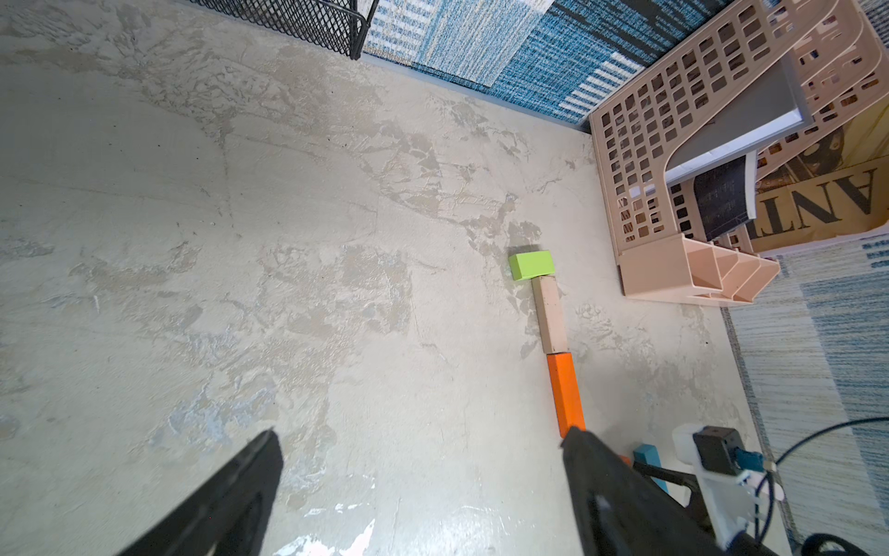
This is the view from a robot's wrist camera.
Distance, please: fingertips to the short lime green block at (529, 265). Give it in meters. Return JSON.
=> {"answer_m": 0.318}
